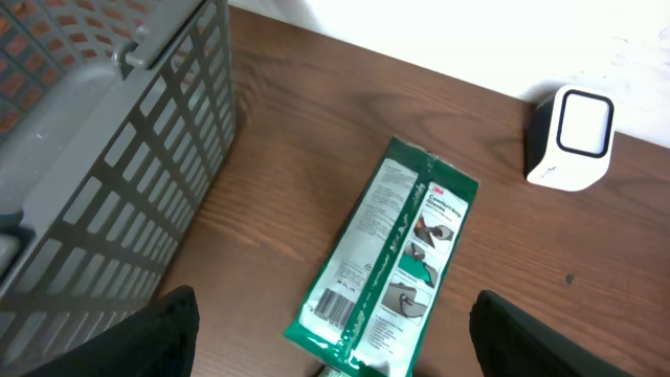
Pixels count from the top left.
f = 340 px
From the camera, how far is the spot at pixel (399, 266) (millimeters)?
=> Approximately 399 millimeters
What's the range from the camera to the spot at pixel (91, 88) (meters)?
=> Approximately 0.439 meters
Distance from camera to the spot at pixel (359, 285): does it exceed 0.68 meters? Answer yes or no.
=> No
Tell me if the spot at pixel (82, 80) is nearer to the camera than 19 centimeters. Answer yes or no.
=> No
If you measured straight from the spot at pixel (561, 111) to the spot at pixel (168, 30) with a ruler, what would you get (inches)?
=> Approximately 18.4 inches
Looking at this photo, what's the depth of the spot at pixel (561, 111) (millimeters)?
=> Approximately 443 millimeters
